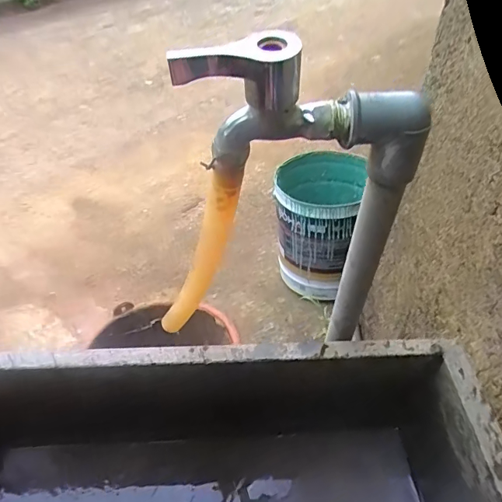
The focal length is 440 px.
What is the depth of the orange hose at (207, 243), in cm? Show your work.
Edges: (230, 171), (174, 333)
Real size ~ 13.9 cm
Size in pixels = sqrt((230 - 174)**2 + (333 - 171)**2) = 171 px
Distance from the camera = focal length * real size / size in pixels = 440 * 13.9 / 171 = 35.8 cm
